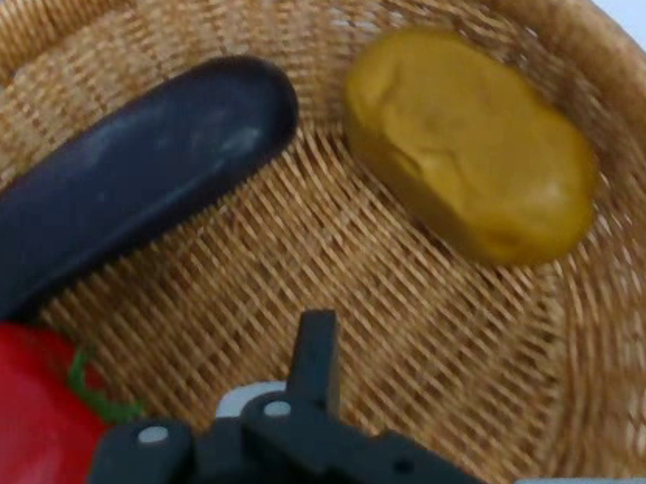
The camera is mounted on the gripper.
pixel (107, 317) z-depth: 13.2 inches.
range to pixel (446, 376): 12.3 inches.
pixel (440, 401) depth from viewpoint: 12.2 inches.
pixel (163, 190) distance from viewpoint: 12.1 inches.
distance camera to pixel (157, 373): 12.8 inches.
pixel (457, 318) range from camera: 12.5 inches.
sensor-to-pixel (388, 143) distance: 11.3 inches.
